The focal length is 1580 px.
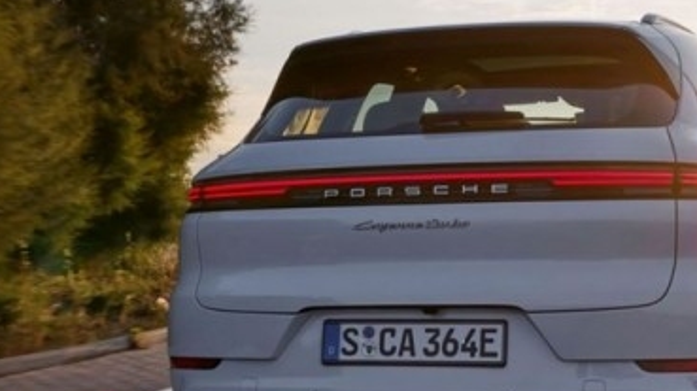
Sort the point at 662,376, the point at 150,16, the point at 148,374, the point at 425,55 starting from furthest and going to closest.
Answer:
the point at 150,16 > the point at 148,374 > the point at 425,55 > the point at 662,376

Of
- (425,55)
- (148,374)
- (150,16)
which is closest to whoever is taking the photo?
(425,55)

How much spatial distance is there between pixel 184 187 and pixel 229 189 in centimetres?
1535

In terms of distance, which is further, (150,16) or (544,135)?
(150,16)

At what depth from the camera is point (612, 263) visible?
458cm

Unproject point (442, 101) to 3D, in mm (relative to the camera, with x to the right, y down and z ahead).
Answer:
(307, -308, 5143)

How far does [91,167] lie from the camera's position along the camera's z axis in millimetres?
16691

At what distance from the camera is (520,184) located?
466 cm

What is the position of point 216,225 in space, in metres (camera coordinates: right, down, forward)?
(-0.42, 0.10, 5.14)

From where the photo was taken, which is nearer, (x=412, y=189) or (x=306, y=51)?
(x=412, y=189)

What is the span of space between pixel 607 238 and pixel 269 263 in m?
1.08

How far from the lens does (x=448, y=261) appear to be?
4698 millimetres

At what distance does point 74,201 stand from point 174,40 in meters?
6.24

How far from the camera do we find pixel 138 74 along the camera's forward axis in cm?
1825

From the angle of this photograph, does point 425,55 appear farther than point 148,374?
No

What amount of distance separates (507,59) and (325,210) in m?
0.91

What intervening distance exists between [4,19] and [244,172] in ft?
23.7

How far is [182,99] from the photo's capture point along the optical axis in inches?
776

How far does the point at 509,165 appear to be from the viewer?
469 cm

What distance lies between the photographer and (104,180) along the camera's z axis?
18.0m

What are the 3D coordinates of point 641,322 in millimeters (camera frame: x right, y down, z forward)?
(849, 367, 4533)

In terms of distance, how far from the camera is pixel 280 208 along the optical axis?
4981 mm

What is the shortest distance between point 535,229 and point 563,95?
67 cm
